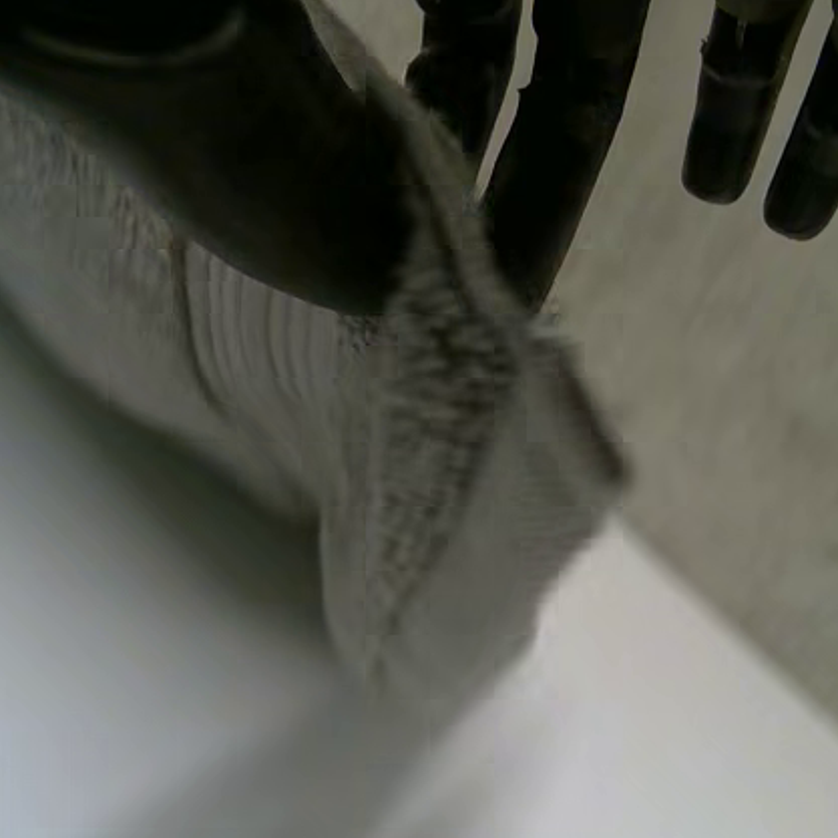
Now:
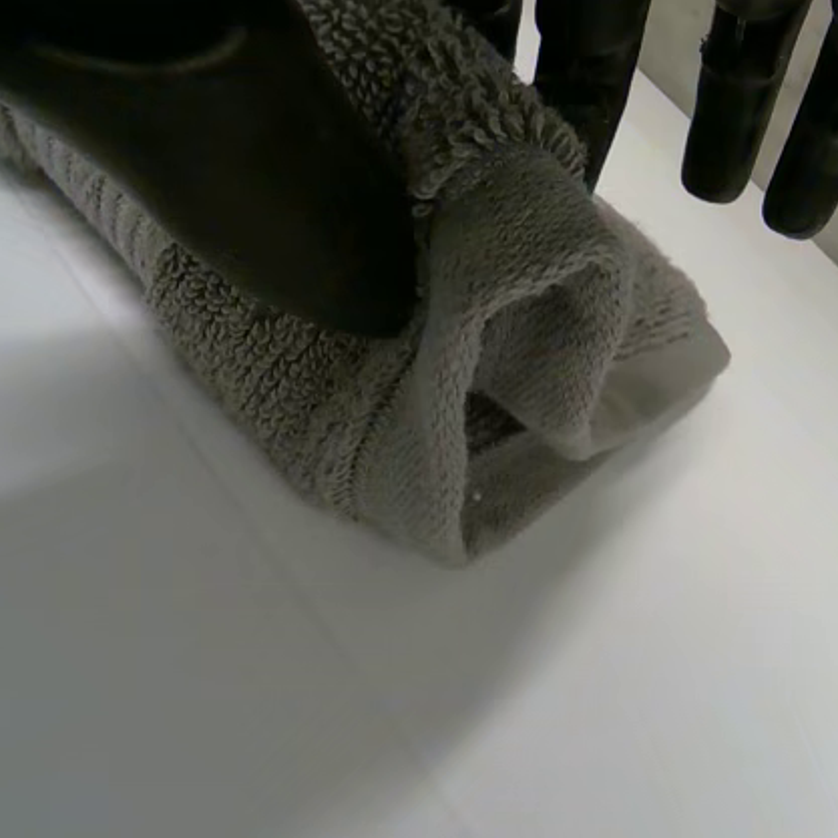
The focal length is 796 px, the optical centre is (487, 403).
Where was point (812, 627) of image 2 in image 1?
out of view
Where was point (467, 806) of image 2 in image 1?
out of view
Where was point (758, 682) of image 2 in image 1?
out of view
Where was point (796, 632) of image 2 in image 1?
out of view
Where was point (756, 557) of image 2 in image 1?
out of view
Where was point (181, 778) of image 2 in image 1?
out of view
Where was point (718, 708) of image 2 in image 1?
out of view
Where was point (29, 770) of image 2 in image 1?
out of view
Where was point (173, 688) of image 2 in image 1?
out of view
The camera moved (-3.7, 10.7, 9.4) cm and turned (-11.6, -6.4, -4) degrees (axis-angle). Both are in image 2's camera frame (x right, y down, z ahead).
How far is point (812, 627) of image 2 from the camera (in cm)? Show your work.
Same point in image 1: out of view, so can't triangulate
Estimated depth ≈ 32.8 cm
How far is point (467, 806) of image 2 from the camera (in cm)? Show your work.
Same point in image 1: out of view, so can't triangulate
Estimated depth ≈ 22.4 cm
